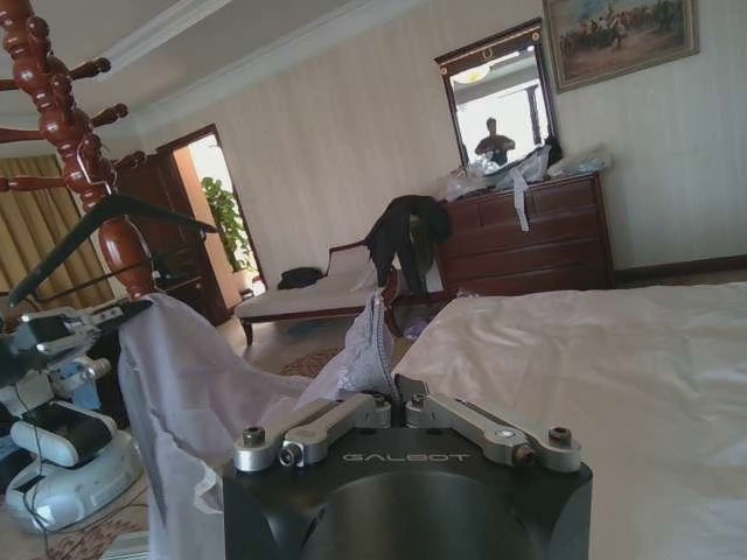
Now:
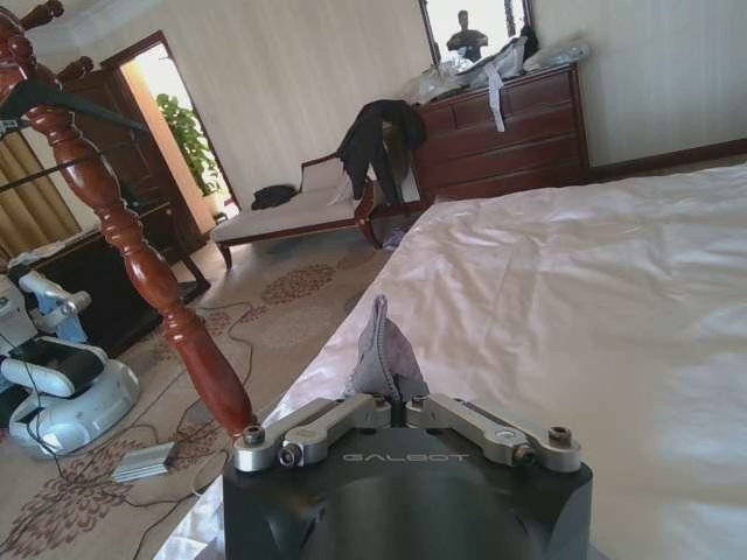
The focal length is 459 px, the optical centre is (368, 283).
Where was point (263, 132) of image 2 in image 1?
[296, 217]
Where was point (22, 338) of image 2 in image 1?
[38, 401]
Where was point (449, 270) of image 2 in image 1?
[468, 367]
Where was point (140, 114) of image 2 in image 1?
[185, 194]
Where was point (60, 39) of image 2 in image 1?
[124, 127]
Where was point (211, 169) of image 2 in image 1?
[244, 248]
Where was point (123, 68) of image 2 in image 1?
[175, 153]
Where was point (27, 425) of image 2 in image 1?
[24, 494]
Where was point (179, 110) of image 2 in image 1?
[220, 192]
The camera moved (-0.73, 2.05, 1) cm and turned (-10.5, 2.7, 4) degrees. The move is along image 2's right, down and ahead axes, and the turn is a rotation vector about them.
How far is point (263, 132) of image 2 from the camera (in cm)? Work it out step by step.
In image 1: (296, 217)
Lens distortion: small
With the camera's turn undone = (296, 217) rotated by (10.5, -2.7, -4) degrees = (262, 133)
Disparity in x = 262 - 263 = -1 px, too small to triangulate
Depth: about 427.2 cm
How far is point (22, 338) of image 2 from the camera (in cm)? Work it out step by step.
In image 1: (38, 401)
Lens distortion: small
With the camera's turn undone = (38, 401) rotated by (10.5, -2.7, -4) degrees = (23, 340)
Disparity in y = 340 - 338 = 2 px, too small to triangulate
Depth: about 232.3 cm
